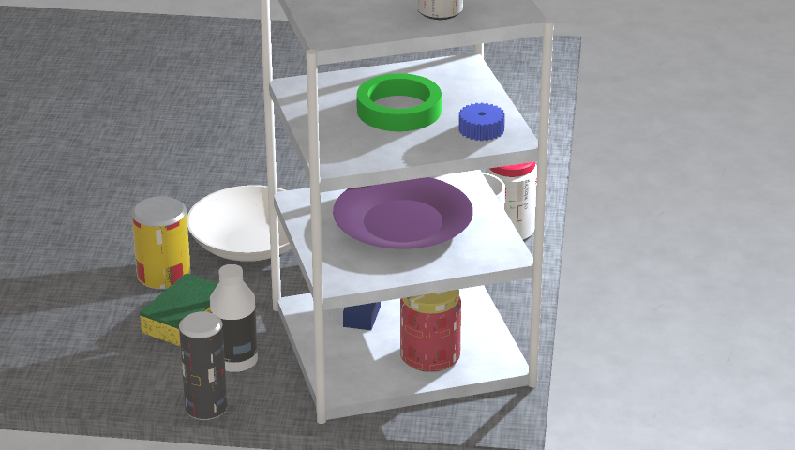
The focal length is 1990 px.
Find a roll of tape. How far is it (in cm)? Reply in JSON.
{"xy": [398, 115], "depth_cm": 237.9}
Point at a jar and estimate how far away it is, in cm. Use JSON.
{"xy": [430, 330], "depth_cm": 249.9}
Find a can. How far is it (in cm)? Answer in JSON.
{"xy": [160, 241], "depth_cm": 268.3}
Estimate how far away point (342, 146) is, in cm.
236.1
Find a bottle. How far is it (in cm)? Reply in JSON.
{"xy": [235, 318], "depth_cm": 252.6}
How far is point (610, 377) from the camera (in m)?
3.773
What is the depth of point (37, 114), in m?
3.143
